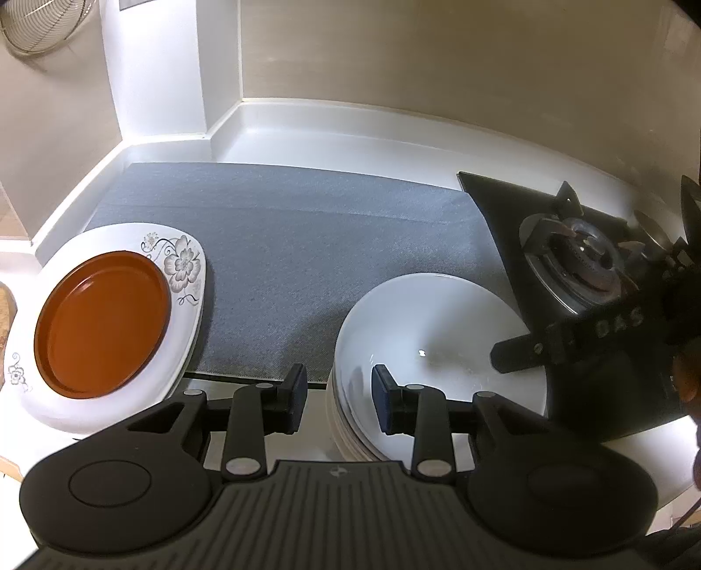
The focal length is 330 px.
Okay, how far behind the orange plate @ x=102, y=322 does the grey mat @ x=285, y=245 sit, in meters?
About 0.100 meters.

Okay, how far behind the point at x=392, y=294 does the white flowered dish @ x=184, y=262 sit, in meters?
About 0.097 meters.

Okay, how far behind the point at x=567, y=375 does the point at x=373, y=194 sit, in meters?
About 0.127 meters.

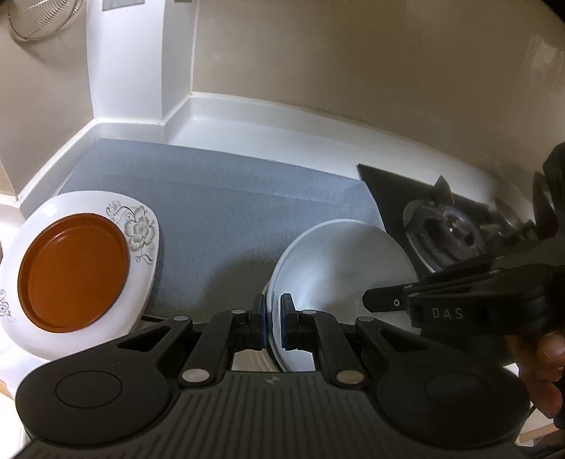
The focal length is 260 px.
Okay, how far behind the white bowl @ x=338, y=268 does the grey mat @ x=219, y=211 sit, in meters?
About 0.168 meters.

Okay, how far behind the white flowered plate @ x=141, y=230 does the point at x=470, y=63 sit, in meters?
About 0.093 meters.

